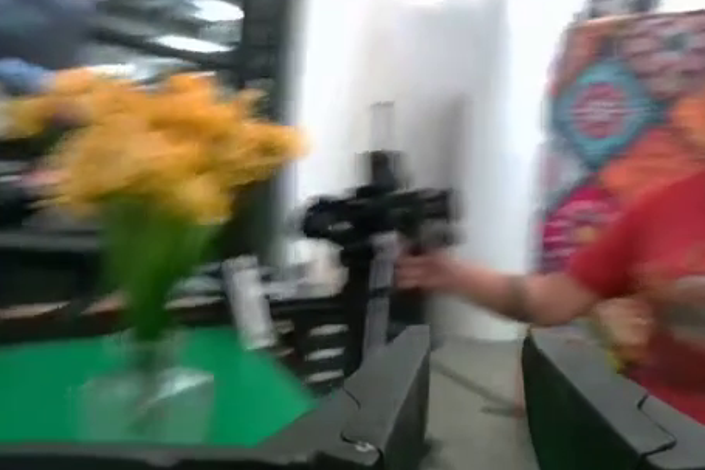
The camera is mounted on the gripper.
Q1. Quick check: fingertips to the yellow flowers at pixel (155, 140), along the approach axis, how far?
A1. 17.0 cm or so.

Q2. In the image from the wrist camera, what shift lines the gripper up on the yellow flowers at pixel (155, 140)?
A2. 15.1 cm left and 2.6 cm up, then it's aligned.

